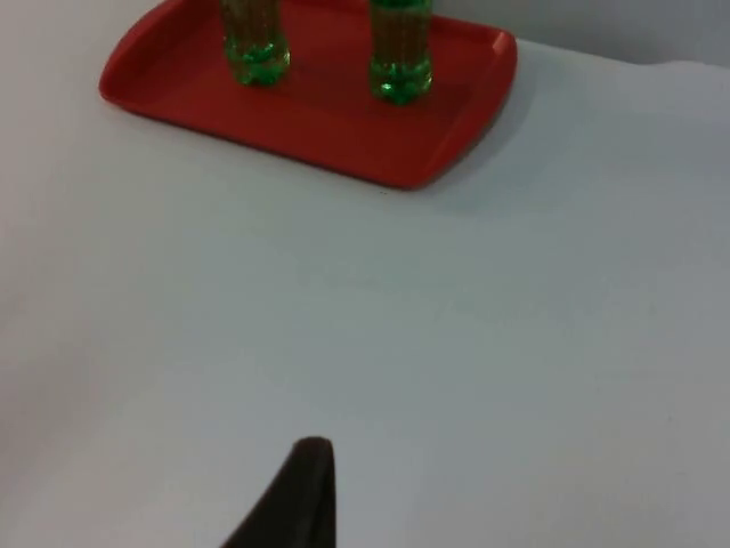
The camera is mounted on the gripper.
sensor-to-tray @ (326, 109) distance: 655 millimetres
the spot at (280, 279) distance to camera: 524 millimetres
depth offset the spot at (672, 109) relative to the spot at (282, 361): 169 millimetres
